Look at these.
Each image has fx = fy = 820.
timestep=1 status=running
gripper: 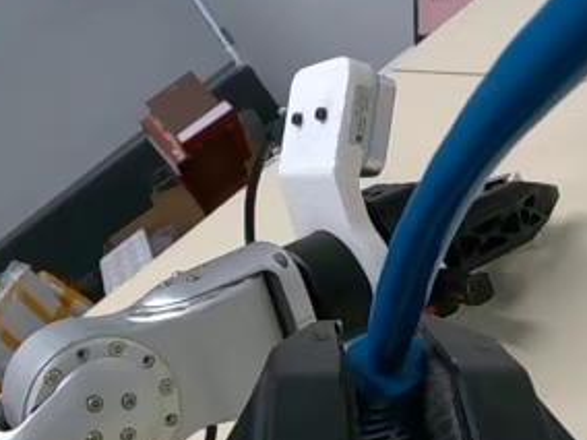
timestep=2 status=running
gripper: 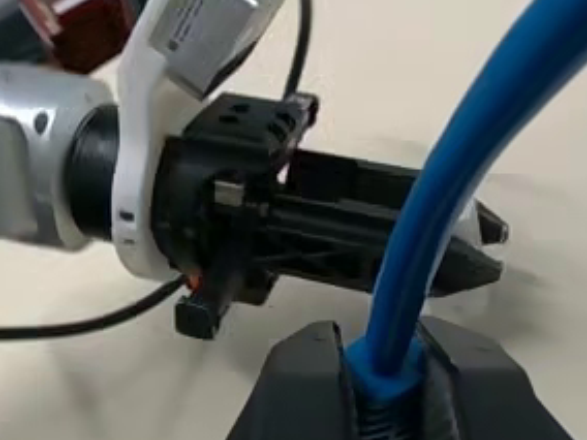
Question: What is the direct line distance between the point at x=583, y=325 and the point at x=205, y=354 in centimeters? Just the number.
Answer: 14.2

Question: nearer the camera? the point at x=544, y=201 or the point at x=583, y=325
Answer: point at x=583, y=325

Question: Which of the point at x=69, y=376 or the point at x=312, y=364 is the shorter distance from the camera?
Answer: point at x=312, y=364

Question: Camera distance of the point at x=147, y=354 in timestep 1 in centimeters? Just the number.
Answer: 26.4

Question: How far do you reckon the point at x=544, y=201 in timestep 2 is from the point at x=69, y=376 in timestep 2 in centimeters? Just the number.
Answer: 20.5

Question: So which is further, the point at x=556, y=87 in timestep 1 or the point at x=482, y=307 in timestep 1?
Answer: point at x=482, y=307 in timestep 1

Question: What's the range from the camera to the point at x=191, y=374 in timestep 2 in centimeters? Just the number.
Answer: 31.1

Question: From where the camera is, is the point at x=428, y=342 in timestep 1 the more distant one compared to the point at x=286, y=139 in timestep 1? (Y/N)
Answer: N

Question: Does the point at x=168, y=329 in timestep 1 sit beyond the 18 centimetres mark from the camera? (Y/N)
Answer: Y

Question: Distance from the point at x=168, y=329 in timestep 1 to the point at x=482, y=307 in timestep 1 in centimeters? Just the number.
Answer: 15.1

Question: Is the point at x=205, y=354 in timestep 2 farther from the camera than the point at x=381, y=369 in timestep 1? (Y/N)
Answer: Y

